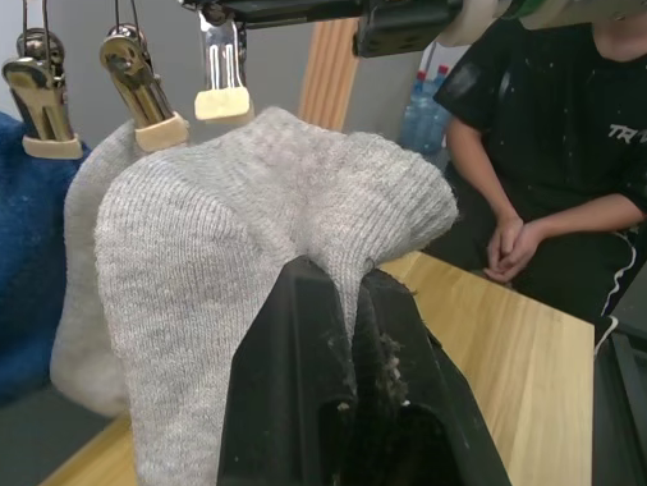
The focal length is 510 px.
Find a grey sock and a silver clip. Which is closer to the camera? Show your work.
Grey sock: at (201, 224), depth ≈ 10.0 cm
Silver clip: at (33, 74), depth ≈ 17.2 cm
Depths: 10.0 < 17.2
Answer: grey sock
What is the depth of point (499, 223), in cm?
102.0
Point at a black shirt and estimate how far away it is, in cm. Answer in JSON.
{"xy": [578, 125], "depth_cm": 94.0}
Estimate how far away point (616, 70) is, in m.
0.881
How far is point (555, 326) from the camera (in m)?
0.500
